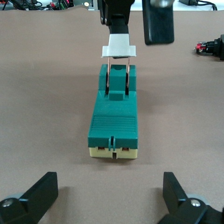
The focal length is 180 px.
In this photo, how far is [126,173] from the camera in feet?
0.514

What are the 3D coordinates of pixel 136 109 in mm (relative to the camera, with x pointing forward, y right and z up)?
(177, 24, 2)

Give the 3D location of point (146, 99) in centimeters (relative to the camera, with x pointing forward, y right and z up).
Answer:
(23.9, 4.6, 1.6)

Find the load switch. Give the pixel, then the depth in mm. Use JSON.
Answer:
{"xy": [112, 122], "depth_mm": 165}

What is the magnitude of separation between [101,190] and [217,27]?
54.5cm

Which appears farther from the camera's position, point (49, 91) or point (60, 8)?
point (60, 8)

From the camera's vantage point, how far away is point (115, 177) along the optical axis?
0.506 ft

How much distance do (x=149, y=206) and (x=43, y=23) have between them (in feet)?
1.866

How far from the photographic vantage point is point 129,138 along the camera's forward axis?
0.494ft

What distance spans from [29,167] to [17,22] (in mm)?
533

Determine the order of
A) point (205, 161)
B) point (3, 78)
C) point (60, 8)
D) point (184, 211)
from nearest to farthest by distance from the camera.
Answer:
point (184, 211) → point (205, 161) → point (3, 78) → point (60, 8)

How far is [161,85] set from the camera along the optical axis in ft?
0.872

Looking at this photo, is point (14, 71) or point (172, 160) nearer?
point (172, 160)

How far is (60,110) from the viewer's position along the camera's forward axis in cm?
22.6

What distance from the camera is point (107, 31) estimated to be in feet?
1.517

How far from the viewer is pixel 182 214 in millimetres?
91

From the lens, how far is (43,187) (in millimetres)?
129

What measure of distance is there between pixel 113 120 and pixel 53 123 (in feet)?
0.260
